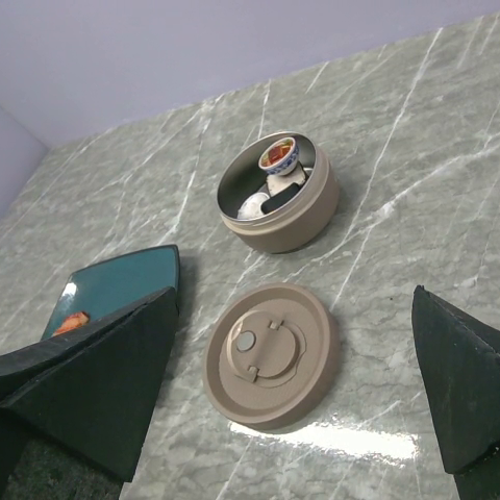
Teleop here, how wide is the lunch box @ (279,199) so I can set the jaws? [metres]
0.108
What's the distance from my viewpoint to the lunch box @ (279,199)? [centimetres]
36.1
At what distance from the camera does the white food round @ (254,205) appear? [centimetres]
39.7
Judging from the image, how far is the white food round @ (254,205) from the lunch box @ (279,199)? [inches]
1.8
